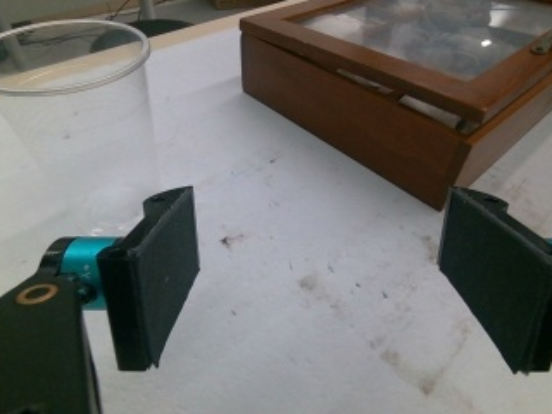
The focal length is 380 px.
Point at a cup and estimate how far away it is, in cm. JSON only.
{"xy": [59, 73], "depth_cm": 17.6}
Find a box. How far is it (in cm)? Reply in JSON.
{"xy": [420, 81], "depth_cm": 20.7}
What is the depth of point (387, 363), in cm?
16.5
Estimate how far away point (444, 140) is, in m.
0.203
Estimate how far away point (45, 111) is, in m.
0.134
